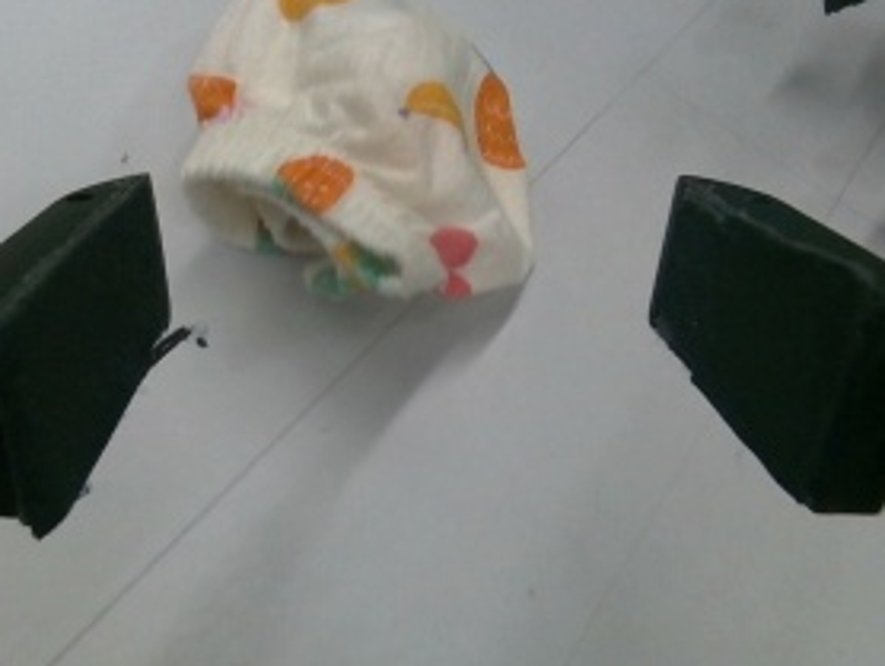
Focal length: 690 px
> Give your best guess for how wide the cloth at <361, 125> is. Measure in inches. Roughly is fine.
That'd be about 3in.
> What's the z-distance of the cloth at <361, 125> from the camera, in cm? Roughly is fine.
That's 18cm.
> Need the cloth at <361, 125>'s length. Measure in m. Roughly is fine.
Around 0.12m, longest side.
